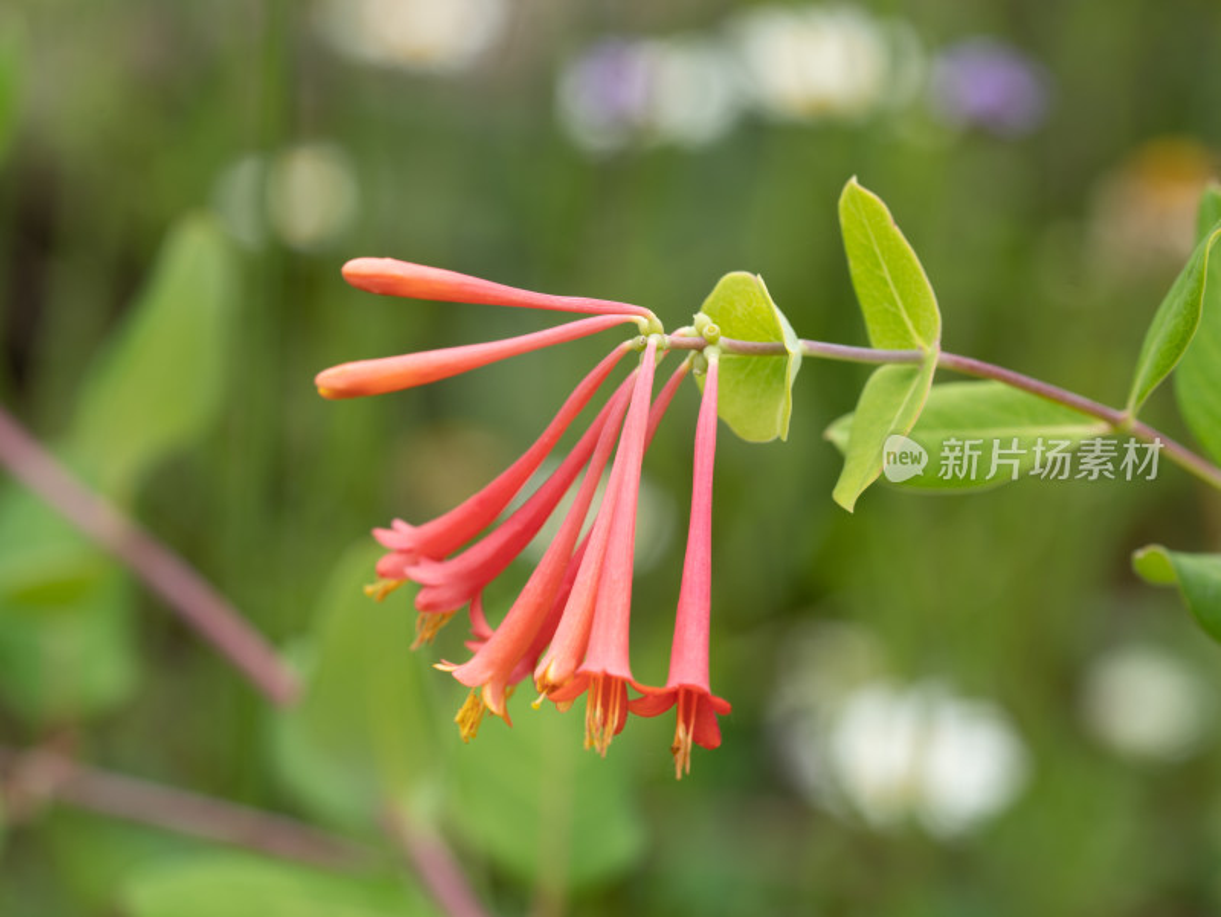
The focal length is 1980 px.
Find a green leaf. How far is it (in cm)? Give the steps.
Location: (161, 362)
Edges: (103, 490), (219, 228)
Span in pixels = √((219 − 103)² + (490 − 228)²) = 287 px
Actual span ≈ 4.8 cm
Depth = focal length × actual span / span in pixels = 1980 × 4.8 / 287 = 33.1 cm
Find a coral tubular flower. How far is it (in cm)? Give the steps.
Location: (573, 560)
Edges: (476, 281), (678, 775)
Span in pixels = √((678 − 476)² + (775 − 281)²) = 534 px
Actual span ≈ 5.8 cm
Depth = focal length × actual span / span in pixels = 1980 × 5.8 / 534 = 21.5 cm
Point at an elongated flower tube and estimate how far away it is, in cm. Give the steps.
Location: (695, 608)
Edges: (679, 775), (713, 348)
Span in pixels = √((713 − 679)² + (775 − 348)²) = 428 px
Actual span ≈ 4.6 cm
Depth = focal length × actual span / span in pixels = 1980 × 4.6 / 428 = 21.3 cm
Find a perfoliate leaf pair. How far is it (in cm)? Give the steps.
Location: (887, 328)
Edges: (850, 508), (881, 200)
Span in pixels = √((881 − 850)² + (508 − 200)²) = 310 px
Actual span ≈ 3.4 cm
Depth = focal length × actual span / span in pixels = 1980 × 3.4 / 310 = 21.7 cm
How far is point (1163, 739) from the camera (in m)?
0.48
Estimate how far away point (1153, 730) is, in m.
0.48
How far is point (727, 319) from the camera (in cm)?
21.5
